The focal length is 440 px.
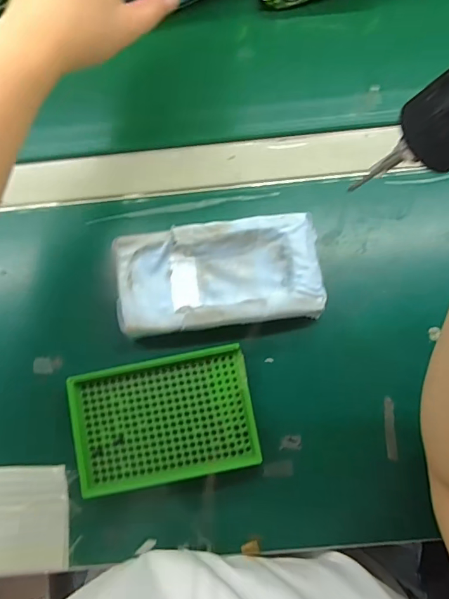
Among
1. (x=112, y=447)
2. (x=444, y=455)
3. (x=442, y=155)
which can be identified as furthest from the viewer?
(x=112, y=447)

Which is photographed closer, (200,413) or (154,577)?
(154,577)

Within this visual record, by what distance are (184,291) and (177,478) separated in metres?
0.14

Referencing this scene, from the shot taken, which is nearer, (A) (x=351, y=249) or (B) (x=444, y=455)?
(B) (x=444, y=455)

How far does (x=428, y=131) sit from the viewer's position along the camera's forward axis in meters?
0.16

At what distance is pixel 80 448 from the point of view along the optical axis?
1.108 feet

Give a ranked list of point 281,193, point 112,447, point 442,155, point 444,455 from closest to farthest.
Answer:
point 442,155
point 444,455
point 112,447
point 281,193

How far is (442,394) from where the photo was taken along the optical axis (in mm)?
246

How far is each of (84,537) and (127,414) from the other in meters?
0.10

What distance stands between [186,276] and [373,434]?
198mm

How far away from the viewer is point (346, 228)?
1.231 feet

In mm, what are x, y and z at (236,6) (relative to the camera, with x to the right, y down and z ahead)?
(12, -277, 413)

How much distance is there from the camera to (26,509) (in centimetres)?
34.4

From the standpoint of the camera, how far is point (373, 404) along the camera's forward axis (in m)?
0.36

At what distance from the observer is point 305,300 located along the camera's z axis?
1.096 ft

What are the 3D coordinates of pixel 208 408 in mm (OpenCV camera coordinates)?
(-12, 86, 344)

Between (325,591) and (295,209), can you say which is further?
(295,209)

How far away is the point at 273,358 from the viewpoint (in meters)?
0.36

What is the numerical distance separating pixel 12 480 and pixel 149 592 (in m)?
0.15

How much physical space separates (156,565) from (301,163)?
325 mm

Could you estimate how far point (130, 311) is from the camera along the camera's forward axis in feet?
1.13

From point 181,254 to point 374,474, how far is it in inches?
9.25

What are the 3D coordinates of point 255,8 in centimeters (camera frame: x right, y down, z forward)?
(3.0, -27.5, 41.4)
